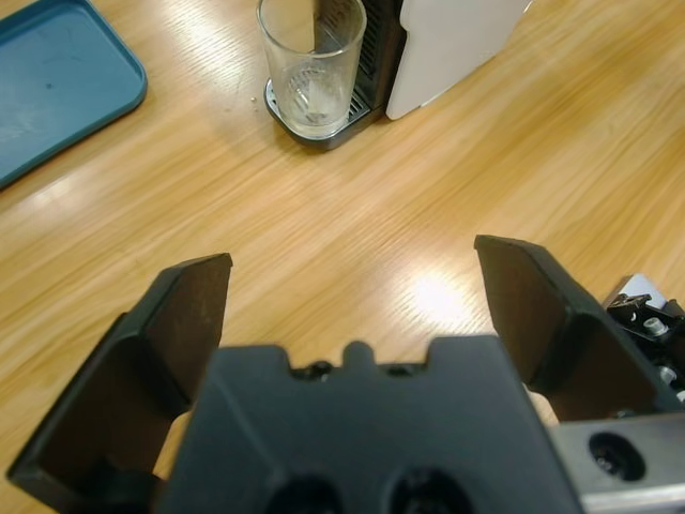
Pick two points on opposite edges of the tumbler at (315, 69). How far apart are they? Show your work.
True span ≈ 6.4 cm
Endpoints: (269, 69), (356, 69)
Span in pixels = 356 − 269 = 87 px
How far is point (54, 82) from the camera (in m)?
0.291
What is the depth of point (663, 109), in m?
0.381
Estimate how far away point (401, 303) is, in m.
0.287
